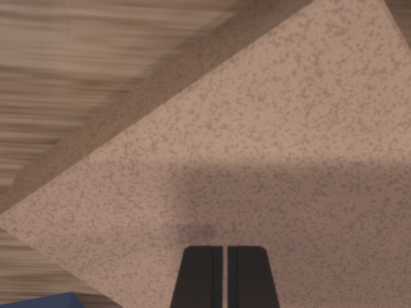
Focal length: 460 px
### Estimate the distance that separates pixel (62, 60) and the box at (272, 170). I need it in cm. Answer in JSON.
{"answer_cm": 5.4}

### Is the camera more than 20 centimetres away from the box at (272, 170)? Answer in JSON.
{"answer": false}

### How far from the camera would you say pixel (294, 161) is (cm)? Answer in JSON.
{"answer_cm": 9.7}

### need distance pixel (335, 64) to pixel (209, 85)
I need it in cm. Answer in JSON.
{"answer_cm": 2.3}

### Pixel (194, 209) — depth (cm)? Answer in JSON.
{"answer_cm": 10.6}

